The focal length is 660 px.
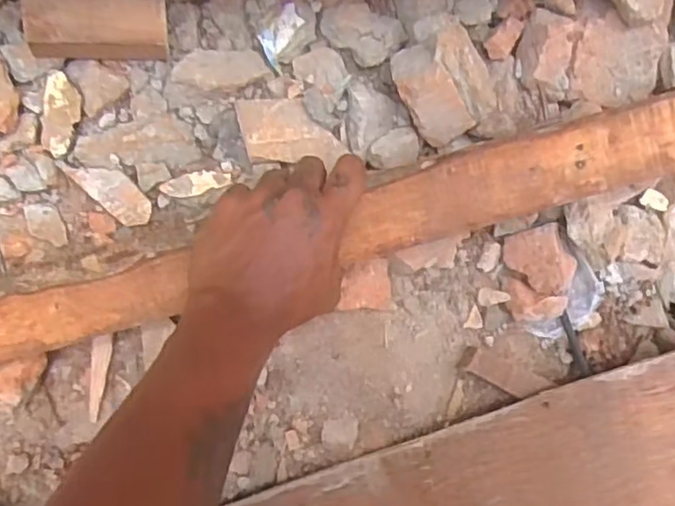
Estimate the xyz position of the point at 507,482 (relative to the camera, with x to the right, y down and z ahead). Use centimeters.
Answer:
(13.4, 18.1, 51.4)

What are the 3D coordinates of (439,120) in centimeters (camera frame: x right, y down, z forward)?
(8.0, -10.4, 51.8)

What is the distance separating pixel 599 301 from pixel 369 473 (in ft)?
0.793

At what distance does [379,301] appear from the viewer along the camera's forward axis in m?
0.531

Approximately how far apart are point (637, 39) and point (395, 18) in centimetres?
21.0

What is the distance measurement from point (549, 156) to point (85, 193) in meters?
0.332

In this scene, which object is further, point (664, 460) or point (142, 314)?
point (664, 460)

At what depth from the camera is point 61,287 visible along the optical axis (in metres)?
0.423

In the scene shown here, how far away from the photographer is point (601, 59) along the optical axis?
21.71 inches

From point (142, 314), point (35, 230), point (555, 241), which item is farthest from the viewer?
point (555, 241)

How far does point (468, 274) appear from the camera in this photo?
549mm

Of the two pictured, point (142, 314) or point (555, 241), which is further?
point (555, 241)

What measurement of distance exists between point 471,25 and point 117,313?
35.4 cm

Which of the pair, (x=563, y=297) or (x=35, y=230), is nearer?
(x=35, y=230)

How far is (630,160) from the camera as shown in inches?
18.24

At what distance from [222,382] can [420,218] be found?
188mm

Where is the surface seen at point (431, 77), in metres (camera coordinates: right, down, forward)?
(0.071, -0.132, 0.493)

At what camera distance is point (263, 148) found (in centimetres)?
49.6

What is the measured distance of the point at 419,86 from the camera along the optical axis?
1.634ft

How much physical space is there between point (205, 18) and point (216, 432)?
1.056 feet

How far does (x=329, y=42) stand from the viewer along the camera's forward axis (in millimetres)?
526

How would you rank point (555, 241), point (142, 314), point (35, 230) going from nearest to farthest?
point (142, 314) < point (35, 230) < point (555, 241)

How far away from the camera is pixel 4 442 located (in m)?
0.482
